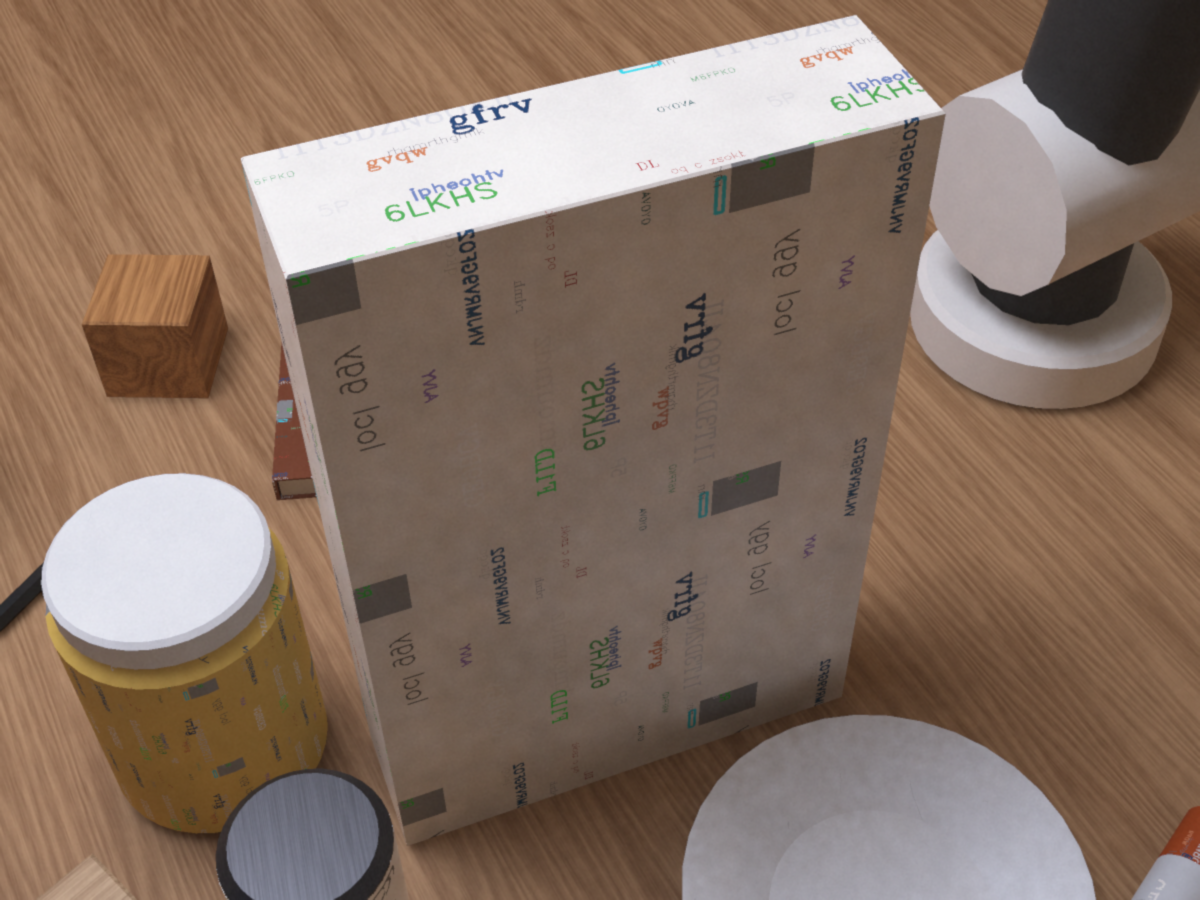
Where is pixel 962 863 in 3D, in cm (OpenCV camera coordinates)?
(13.9, 15.8, 59.8)

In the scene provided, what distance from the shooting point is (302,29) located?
1.00 m

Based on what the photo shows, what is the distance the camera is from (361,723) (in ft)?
2.13

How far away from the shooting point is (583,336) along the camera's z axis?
1.471 ft

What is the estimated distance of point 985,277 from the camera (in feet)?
2.42

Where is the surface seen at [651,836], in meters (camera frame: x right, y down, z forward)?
(0.020, 0.151, 0.612)

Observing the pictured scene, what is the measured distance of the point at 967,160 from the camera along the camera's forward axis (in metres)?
0.71

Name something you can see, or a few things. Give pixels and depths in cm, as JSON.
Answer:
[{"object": "jar", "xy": [184, 646], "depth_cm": 52.9}]

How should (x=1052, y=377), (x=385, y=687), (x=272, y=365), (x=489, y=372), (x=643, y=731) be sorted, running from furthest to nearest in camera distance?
(x=272, y=365) → (x=1052, y=377) → (x=643, y=731) → (x=385, y=687) → (x=489, y=372)

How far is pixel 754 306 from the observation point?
46.6 cm

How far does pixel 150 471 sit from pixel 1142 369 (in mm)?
483

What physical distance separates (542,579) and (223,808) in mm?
174

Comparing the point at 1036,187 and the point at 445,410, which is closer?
the point at 445,410

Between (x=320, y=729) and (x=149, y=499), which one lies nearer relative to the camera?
(x=149, y=499)

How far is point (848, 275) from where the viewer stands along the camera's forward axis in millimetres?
471

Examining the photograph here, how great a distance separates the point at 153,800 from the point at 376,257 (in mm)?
291

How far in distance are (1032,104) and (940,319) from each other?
0.12 m

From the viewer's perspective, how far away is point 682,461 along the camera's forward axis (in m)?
0.51
